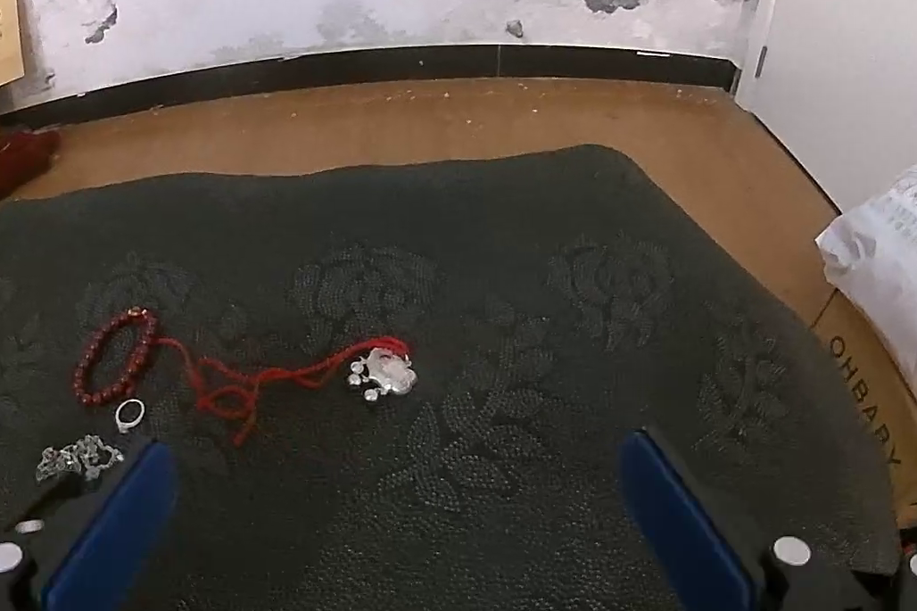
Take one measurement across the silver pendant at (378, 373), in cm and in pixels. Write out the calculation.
Actual size: about 3.5 cm
Edge pixels: (349, 381), (410, 365)
Apparent size = sqrt((410 - 349)^2 + (381 - 365)^2) = 63 px
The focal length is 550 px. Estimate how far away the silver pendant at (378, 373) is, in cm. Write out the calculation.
Distance = focal length * actual size / apparent size = 550 * 3.5 / 63 = 30.6 cm
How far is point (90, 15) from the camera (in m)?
1.312
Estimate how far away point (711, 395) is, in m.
0.280
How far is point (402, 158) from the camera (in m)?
1.274
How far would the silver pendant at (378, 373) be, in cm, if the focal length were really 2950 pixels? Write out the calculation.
Distance = focal length * actual size / apparent size = 2950 * 3.5 / 63 = 163.9 cm
